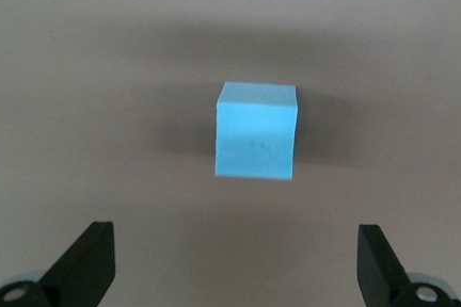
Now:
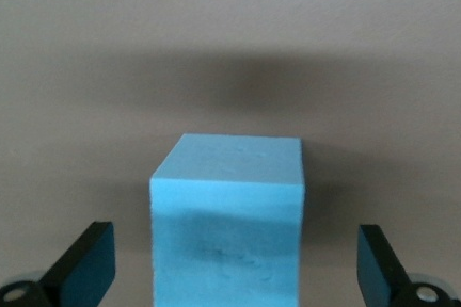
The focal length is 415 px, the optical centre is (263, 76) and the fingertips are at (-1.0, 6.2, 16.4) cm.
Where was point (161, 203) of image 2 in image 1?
[222, 114]
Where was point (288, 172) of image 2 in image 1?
[289, 101]
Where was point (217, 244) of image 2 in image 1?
[251, 138]
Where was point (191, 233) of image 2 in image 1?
[237, 131]
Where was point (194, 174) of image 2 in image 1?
[237, 96]
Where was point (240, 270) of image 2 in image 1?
[262, 152]
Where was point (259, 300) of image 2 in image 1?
[272, 168]
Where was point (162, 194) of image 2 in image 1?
[223, 110]
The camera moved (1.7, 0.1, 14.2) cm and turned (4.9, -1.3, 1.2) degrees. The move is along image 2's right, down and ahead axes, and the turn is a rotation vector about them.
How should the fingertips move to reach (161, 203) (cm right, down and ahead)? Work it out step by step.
In image 1: (222, 114)
Lens distortion: small
With the camera's turn undone = (222, 114) rotated by (-4.9, 1.3, -1.2) degrees = (232, 151)
Shift in x = 232 - 161 = 71 px
Pixels from centre = 232 - 263 = -31 px
Depth = (focal length × move right - pixels from centre × move ahead) / shift = (415 × 1.7 - (-31) × 14.2) / 71 = (705.5 - (-440.2)) / 71 = 1145.7 / 71 = 16.1 cm
Right of the camera = (x - centre x) × depth / focal length = (161 - 263) × 16.1 / 415 = -4.0 cm
Down from the camera = (y - centre y) × depth / focal length = (203 - 76) × 16.1 / 415 = 4.9 cm
Offset = (right, down, depth) - fingertips = (-4.0, 4.9, 16.1) - (-1.0, 6.2, 16.4) = (-3.0, -1.3, -0.3) cm
Between the fingers? maybe
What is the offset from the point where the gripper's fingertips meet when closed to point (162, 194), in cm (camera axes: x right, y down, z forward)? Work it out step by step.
In image 1: (223, 110)
Lens distortion: small
With the camera's turn undone = (223, 110) rotated by (-4.9, 1.3, -1.2) degrees = (233, 147)
Shift in x = 233 - 162 = 71 px
Pixels from centre = 233 - 263 = -30 px
Depth = (focal length × move right - pixels from centre × move ahead) / shift = (415 × 1.7 - (-30) × 14.2) / 71 = (705.5 - (-426)) / 71 = 1131.5 / 71 = 15.9 cm
Right of the camera = (x - centre x) × depth / focal length = (162 - 263) × 15.9 / 415 = -3.9 cm
Down from the camera = (y - centre y) × depth / focal length = (194 - 76) × 15.9 / 415 = 4.5 cm
Offset = (right, down, depth) - fingertips = (-3.9, 4.5, 15.9) - (-1.0, 6.2, 16.4) = (-2.9, -1.7, -0.5) cm
Between the fingers? maybe
